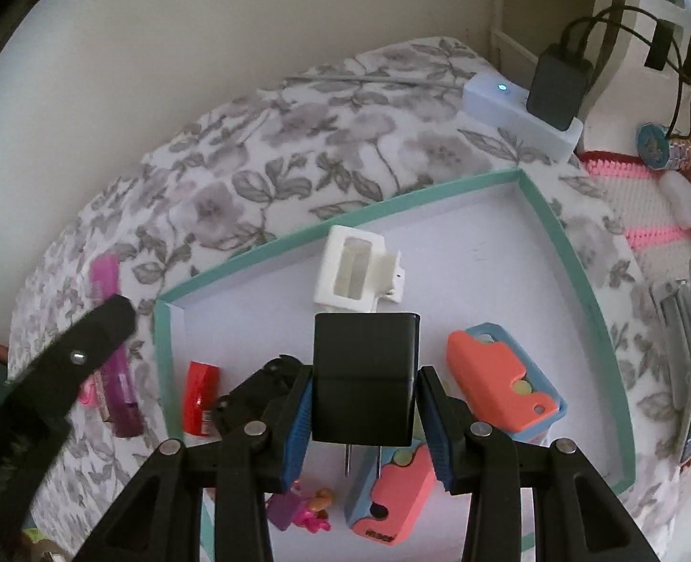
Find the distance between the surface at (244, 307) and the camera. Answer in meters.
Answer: 0.209
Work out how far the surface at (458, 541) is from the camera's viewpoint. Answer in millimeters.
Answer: 120
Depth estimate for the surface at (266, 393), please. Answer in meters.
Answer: 0.158
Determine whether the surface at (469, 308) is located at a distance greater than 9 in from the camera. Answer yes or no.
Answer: no
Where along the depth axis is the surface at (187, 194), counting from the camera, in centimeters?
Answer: 27.8
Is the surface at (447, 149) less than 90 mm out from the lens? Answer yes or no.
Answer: no
